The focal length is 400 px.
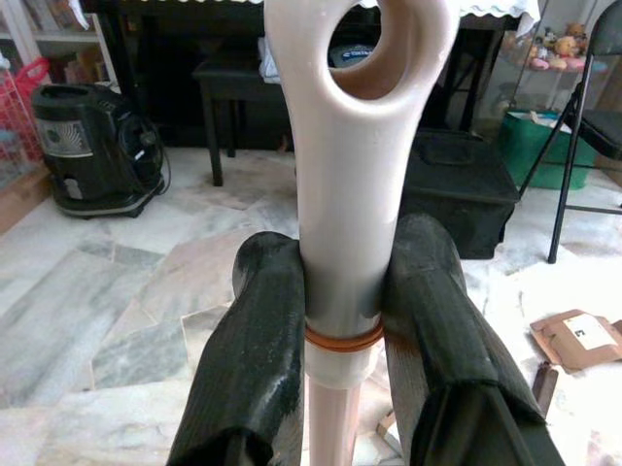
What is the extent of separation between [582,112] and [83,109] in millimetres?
1531

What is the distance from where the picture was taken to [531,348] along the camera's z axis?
978mm

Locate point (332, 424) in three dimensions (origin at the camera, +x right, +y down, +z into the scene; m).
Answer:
(0.006, 0.064, 0.132)

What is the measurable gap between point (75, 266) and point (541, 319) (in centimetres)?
130.6

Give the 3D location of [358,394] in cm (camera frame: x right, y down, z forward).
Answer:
(1.4, 5.3, 12.9)

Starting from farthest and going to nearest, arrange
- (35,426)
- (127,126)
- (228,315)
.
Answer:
1. (127,126)
2. (35,426)
3. (228,315)

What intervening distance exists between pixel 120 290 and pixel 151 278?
0.280 ft

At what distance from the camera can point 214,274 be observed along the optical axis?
1.137m

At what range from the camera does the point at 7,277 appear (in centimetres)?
110.1

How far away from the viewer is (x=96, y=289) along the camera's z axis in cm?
107.5

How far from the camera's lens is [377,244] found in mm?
79

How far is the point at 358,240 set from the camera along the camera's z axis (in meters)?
0.077

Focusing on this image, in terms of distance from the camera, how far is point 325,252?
8.0 cm

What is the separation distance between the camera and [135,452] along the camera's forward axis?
2.510ft

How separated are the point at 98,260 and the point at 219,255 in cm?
35.1

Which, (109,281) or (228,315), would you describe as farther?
(109,281)

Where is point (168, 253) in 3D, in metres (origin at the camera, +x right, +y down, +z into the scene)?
(-0.445, 0.066, 1.197)

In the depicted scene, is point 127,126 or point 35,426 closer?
point 35,426

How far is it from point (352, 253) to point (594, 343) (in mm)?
1126

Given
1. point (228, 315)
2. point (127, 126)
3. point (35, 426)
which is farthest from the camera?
point (127, 126)

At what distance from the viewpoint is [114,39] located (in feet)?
4.394

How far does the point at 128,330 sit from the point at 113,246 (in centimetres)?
35.2

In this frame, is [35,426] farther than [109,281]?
No
